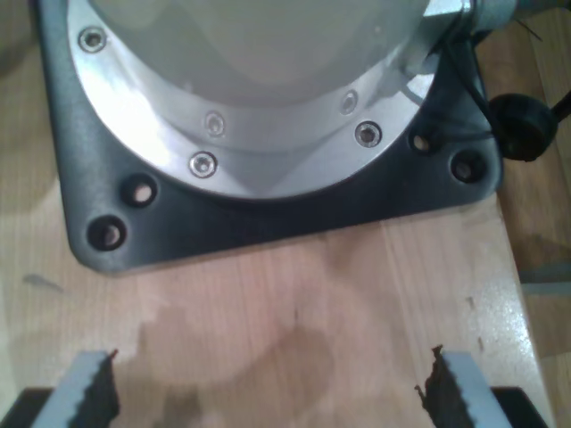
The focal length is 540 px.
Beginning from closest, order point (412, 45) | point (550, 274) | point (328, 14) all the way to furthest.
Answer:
point (328, 14) < point (412, 45) < point (550, 274)

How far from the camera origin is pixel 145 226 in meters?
0.177

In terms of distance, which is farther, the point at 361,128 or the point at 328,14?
the point at 361,128

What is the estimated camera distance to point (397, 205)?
183mm

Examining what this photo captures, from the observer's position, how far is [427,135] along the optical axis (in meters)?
0.189

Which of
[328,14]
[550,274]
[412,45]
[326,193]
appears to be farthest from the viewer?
[550,274]

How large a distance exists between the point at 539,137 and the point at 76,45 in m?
0.156

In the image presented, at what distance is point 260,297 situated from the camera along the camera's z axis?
0.594ft

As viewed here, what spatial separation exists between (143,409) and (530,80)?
1094 millimetres

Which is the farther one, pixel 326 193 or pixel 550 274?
pixel 550 274

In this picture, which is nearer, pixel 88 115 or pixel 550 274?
pixel 88 115

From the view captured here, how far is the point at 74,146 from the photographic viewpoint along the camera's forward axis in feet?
0.585

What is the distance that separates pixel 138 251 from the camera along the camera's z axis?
176 millimetres

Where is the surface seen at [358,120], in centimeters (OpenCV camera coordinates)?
(2.3, -3.1, 17.4)

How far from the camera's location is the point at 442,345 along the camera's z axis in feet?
0.595

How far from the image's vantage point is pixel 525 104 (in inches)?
7.33

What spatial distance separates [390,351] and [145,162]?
0.100 m

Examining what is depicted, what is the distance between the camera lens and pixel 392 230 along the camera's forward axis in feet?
0.612

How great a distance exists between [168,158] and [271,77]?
0.059 metres

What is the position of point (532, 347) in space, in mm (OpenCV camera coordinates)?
(82, 43, 184)

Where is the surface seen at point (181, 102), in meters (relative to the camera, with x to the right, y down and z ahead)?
(-0.031, -0.034, 0.163)

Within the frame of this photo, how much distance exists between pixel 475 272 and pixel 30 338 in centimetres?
14.8

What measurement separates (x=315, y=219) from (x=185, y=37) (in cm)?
8.4
